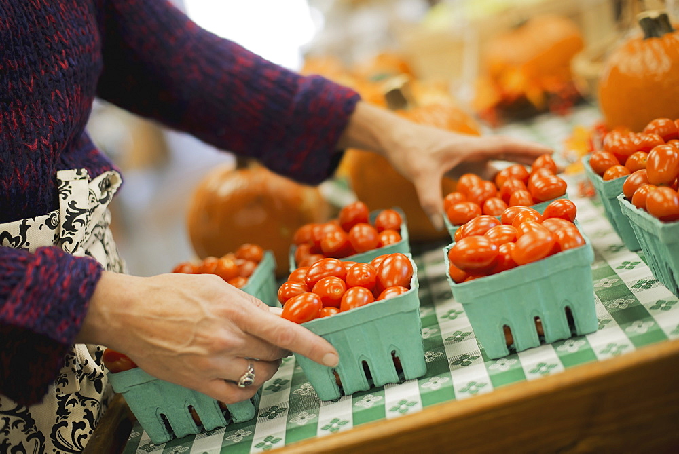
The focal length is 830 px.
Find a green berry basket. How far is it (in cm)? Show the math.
Location: (174, 406)
Edge pixels: (113, 389), (252, 418)
Apparent size = √((252 − 113)² + (418 − 389)²) = 142 px
Actual size ≈ 11.4 cm
Distance from the camera = focal length × actual size / apparent size = 830 × 11.4 / 142 = 66.6 cm
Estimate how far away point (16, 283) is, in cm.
59.4
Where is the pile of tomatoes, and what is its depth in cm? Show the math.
Location: (512, 239)
Edge pixels: (448, 260), (574, 219)
Apparent size = √((574 − 448)² + (260 − 219)²) = 133 px
Actual size ≈ 9.9 cm
Distance from the camera = focal length × actual size / apparent size = 830 × 9.9 / 133 = 61.8 cm
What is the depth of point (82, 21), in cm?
75.3
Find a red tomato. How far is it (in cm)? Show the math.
Location: (474, 254)
Edge pixels: (448, 255), (497, 254)
Apparent size = √((497 − 448)² + (255 − 254)²) = 49 px
Actual size ≈ 3.6 cm
Distance from the camera = focal length × actual size / apparent size = 830 × 3.6 / 49 = 61.0 cm
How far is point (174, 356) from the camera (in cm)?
62.9
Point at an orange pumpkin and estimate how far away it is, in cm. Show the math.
Location: (251, 212)
Edge pixels: (187, 215), (328, 208)
Apparent size = √((328 − 187)² + (215 − 208)²) = 141 px
Actual size ≈ 17.9 cm
Distance from the camera = focal length × actual size / apparent size = 830 × 17.9 / 141 = 105.4 cm
